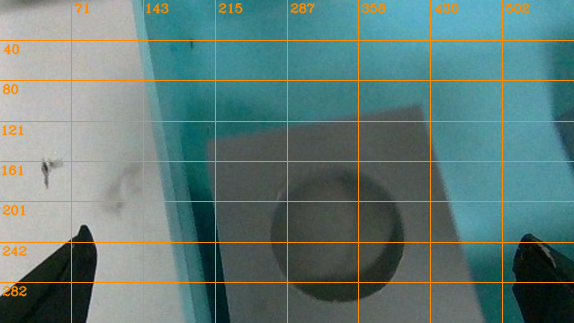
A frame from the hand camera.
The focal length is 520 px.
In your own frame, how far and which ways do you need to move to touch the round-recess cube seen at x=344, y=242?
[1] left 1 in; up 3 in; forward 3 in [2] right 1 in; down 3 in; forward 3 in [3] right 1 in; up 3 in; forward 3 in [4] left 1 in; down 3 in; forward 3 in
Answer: 2
